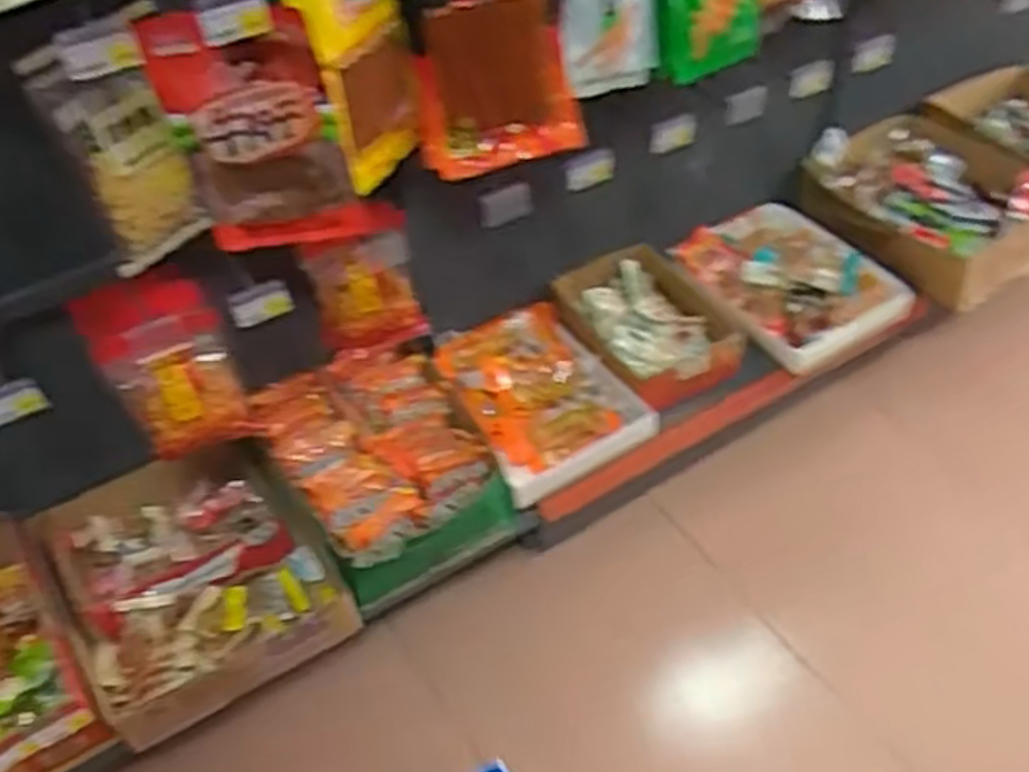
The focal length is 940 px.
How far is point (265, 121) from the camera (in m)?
0.999
